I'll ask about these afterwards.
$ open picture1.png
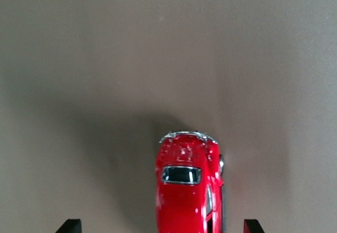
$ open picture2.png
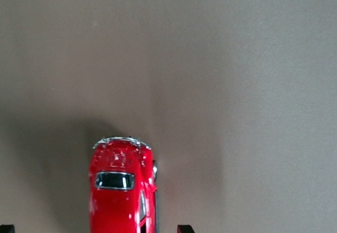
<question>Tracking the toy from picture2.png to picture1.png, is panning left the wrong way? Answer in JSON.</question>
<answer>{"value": "yes"}</answer>
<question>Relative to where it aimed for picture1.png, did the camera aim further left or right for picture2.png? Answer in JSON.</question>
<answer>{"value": "right"}</answer>
